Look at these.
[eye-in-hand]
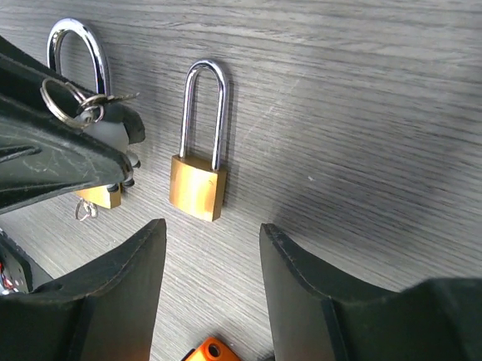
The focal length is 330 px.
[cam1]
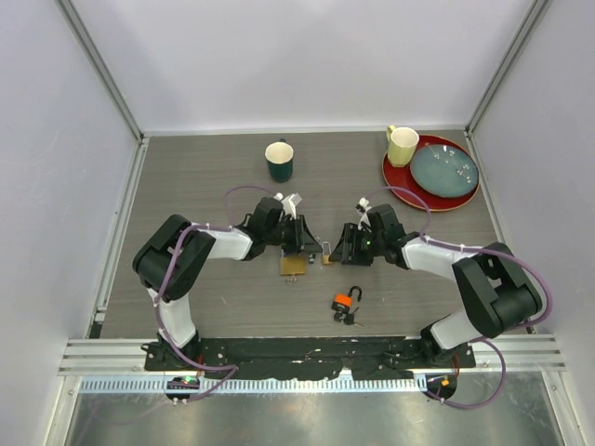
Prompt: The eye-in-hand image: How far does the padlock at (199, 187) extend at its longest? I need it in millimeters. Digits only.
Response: 74

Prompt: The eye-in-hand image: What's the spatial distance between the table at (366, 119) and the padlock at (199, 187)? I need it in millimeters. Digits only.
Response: 78

